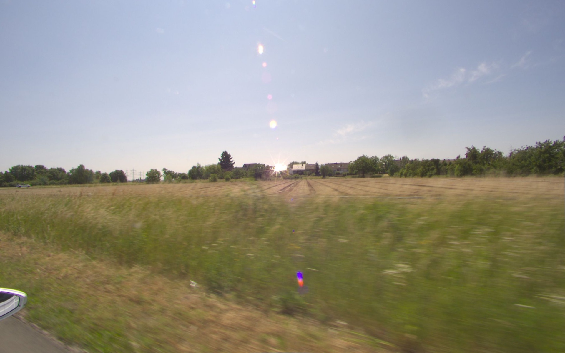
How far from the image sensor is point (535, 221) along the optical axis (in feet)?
15.0

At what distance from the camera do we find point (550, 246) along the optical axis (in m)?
3.85

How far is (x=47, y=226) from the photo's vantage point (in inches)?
335

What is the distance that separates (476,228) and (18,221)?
12.3m

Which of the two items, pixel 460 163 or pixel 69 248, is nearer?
pixel 69 248

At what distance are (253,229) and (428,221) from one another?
11.0 feet

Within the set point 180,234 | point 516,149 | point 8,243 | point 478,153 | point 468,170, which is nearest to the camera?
point 180,234

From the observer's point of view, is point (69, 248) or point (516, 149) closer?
point (69, 248)

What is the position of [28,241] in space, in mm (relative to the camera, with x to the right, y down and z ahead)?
(-7010, 1567, 7968)

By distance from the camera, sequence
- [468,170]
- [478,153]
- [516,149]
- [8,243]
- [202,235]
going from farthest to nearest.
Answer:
[468,170]
[478,153]
[516,149]
[8,243]
[202,235]

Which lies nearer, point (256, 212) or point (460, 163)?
point (256, 212)

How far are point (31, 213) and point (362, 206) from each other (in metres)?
10.6

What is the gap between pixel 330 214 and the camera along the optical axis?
19.0ft

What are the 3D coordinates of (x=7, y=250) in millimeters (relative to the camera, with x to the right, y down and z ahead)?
(-6517, 1563, 6845)

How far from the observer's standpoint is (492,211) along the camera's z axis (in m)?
5.09

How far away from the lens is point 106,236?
644 centimetres

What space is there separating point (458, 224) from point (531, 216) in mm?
1167

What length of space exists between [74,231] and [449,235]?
8.52 m

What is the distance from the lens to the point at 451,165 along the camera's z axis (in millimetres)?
77974

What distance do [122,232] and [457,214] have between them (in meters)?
6.91

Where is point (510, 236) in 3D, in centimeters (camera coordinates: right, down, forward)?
(350, 80, 445)

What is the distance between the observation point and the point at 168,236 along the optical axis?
20.0 feet

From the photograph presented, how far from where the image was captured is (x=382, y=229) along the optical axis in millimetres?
4967
